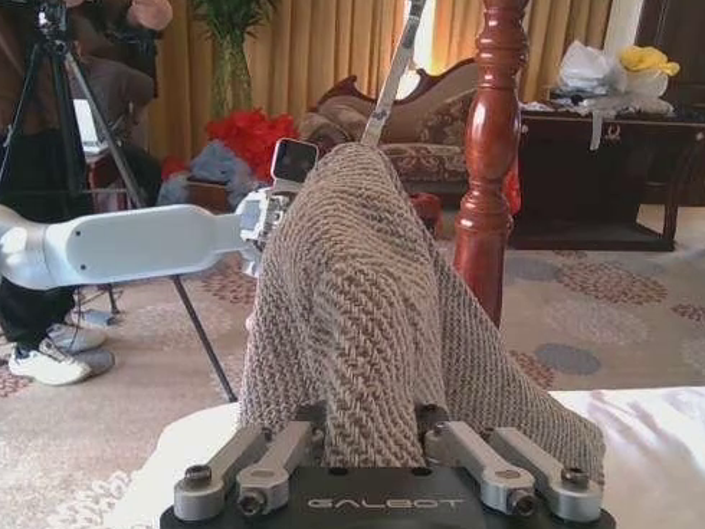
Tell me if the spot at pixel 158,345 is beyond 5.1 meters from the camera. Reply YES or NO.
NO
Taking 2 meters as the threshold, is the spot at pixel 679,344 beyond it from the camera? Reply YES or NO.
YES
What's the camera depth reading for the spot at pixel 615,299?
2.82 meters
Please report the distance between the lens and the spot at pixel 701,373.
2.18 meters
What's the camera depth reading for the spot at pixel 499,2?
0.79 meters
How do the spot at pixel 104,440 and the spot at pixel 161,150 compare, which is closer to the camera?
the spot at pixel 104,440
